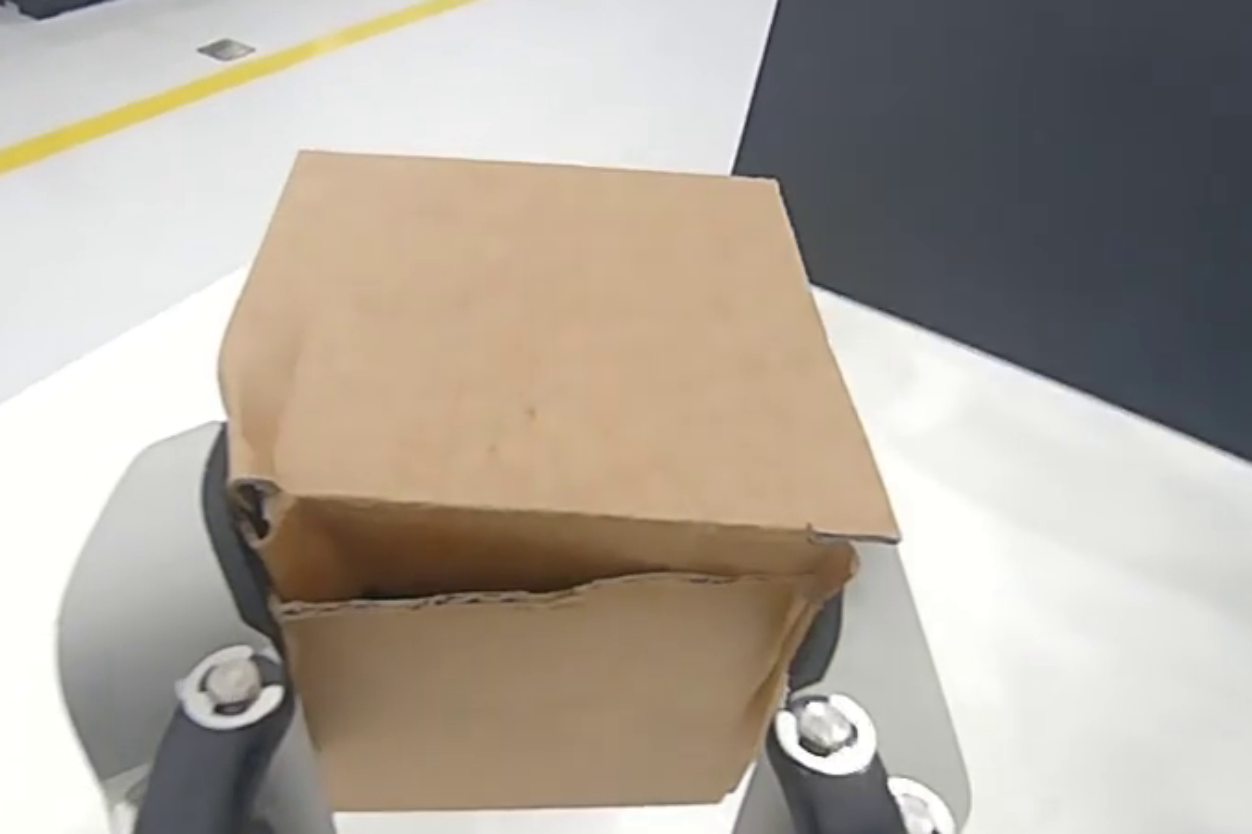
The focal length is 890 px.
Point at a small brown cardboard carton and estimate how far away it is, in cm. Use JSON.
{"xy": [554, 477], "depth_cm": 10.1}
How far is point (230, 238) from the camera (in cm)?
172.3
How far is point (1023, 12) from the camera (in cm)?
82.1
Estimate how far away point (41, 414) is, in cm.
38.6
